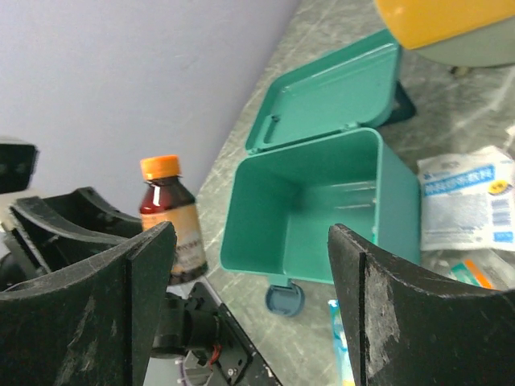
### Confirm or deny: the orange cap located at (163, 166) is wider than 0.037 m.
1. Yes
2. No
2. No

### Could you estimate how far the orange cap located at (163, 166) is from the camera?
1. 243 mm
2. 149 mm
1. 243 mm

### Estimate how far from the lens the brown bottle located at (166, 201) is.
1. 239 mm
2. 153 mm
1. 239 mm

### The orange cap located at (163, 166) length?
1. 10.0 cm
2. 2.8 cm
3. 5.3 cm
2. 2.8 cm

